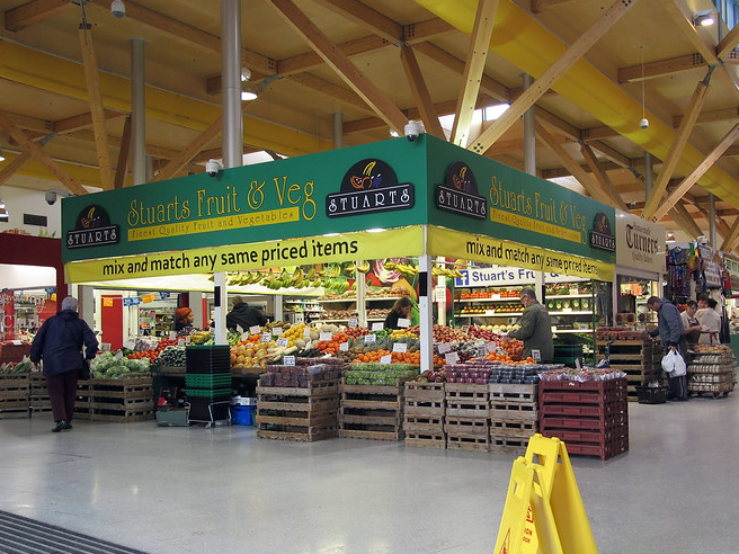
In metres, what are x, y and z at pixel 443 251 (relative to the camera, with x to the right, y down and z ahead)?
(0.82, -0.28, 8.15)

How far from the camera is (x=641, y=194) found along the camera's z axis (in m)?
26.5

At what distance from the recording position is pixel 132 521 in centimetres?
472

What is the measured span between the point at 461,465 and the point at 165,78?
10501mm

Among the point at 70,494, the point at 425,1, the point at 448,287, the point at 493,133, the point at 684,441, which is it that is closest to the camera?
the point at 70,494

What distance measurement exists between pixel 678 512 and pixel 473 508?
1318 millimetres

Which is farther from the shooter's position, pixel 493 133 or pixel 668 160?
pixel 668 160

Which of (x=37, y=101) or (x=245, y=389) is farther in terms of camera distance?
(x=37, y=101)

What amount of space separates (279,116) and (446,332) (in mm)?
8121

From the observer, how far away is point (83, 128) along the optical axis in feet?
54.8

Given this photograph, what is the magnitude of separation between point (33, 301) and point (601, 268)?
13188 mm

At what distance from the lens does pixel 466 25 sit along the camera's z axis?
34.2ft

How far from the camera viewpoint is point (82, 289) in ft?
46.9

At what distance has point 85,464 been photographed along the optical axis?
6768mm

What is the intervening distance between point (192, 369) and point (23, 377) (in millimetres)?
3293

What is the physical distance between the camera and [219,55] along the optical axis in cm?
1341

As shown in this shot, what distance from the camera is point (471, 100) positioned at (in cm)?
1037

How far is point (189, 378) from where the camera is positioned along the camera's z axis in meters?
9.53

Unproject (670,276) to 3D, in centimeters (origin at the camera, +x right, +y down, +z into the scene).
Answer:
(690, -1, 1663)

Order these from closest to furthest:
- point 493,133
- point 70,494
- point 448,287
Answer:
point 70,494
point 493,133
point 448,287

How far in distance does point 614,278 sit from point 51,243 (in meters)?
11.3

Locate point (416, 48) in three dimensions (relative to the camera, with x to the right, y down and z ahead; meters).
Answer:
(0.82, -3.95, 12.98)

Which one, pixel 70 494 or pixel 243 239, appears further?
pixel 243 239
